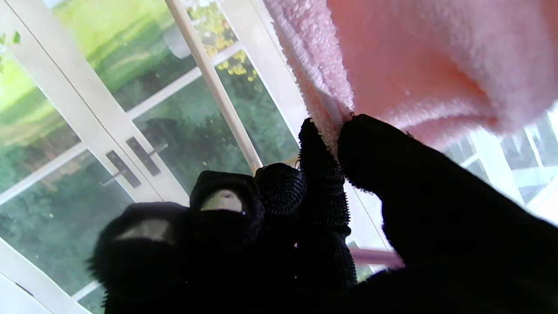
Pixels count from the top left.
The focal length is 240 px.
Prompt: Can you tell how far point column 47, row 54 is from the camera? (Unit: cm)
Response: 34.0 centimeters

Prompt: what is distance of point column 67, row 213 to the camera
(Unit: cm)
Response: 39.7 centimeters

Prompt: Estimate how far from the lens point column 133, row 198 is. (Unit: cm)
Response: 41.1 centimeters

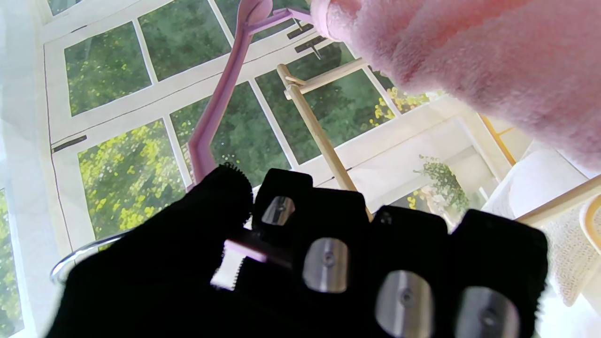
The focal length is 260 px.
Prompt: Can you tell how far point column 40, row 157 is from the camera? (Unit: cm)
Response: 47.9 centimeters

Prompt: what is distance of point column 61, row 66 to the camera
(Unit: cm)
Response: 55.4 centimeters

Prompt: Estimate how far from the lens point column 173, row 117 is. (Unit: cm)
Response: 49.9 centimeters

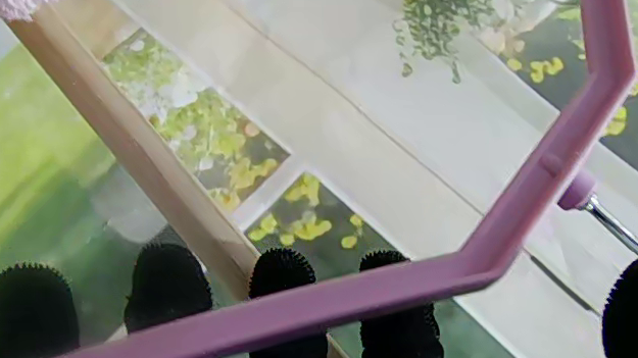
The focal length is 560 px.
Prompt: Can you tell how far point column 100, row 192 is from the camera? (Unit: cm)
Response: 31.9 centimeters

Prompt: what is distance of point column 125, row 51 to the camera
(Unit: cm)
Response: 35.4 centimeters

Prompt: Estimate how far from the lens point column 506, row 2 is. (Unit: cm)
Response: 35.6 centimeters

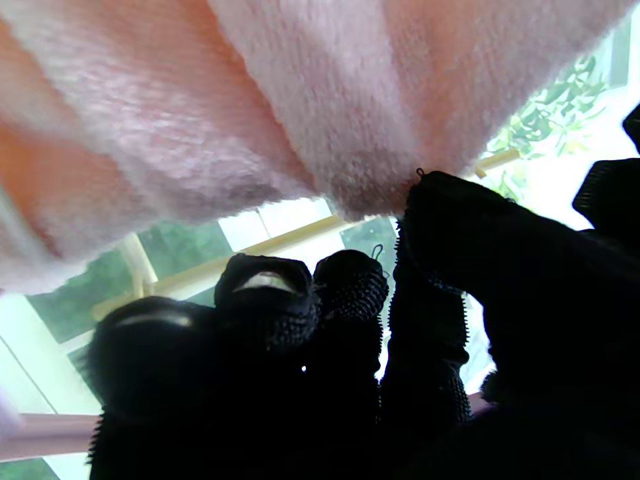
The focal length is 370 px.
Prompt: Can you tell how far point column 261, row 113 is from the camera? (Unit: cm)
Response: 9.1 centimeters

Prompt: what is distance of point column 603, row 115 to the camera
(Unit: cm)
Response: 60.6 centimeters

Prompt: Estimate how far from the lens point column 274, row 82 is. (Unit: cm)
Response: 8.7 centimeters

